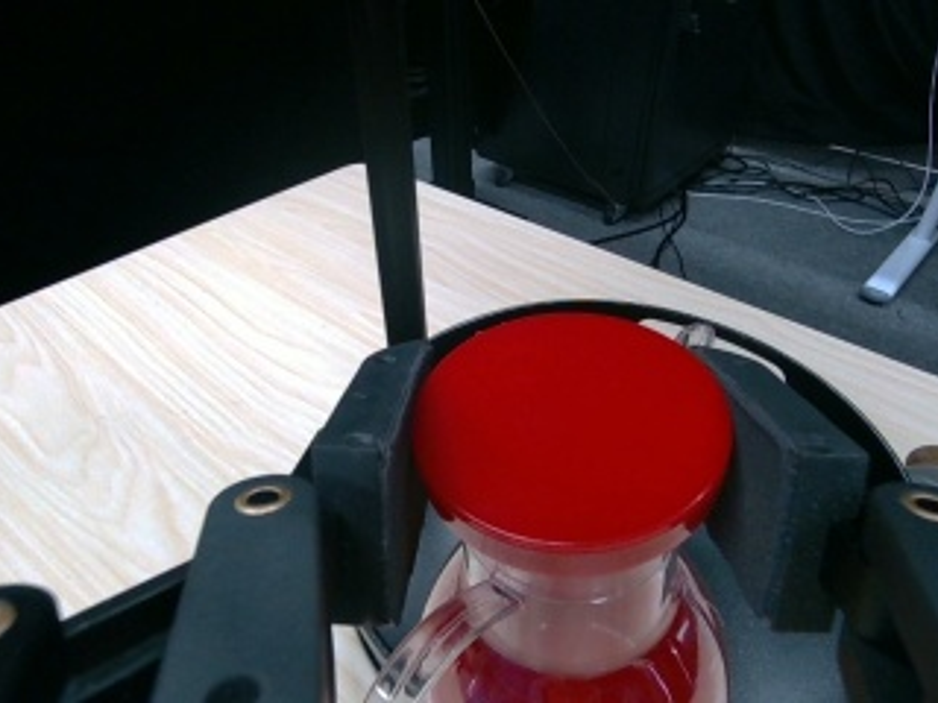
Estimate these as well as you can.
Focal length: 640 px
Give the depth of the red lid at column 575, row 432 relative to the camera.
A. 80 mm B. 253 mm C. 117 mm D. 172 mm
A

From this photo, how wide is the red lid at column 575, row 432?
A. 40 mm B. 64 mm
A

